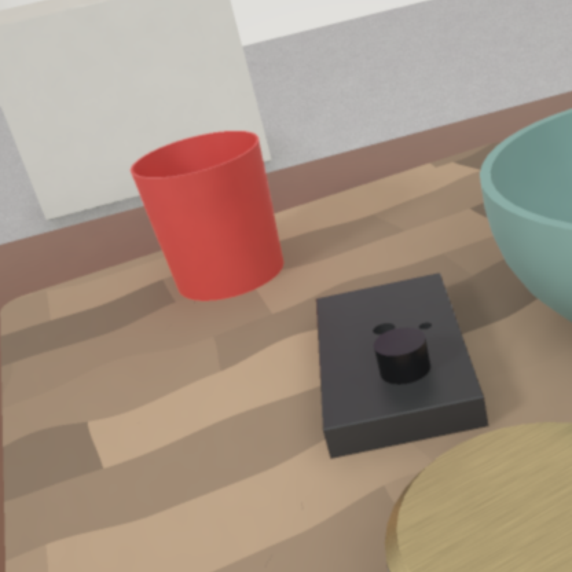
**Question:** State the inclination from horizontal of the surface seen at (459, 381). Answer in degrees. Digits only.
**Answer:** 0

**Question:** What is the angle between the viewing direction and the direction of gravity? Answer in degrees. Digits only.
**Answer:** 65

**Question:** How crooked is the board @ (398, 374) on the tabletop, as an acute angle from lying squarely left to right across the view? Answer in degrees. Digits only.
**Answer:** 90

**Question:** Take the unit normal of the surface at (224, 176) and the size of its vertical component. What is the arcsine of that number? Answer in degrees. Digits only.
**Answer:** 3

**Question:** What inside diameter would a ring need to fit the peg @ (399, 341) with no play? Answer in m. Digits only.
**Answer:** 0.020

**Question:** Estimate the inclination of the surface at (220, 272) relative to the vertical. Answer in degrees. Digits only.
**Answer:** 3

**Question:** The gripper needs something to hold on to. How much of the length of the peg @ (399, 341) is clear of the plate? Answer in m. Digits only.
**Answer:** 0.013

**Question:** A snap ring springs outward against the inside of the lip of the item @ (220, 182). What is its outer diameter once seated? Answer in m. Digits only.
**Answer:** 0.066

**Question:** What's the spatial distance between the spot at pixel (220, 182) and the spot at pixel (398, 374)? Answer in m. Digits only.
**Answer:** 0.158

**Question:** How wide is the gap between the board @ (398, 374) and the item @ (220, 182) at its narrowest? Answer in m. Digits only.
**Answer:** 0.062

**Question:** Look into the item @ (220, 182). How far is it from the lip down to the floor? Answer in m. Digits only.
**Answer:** 0.068

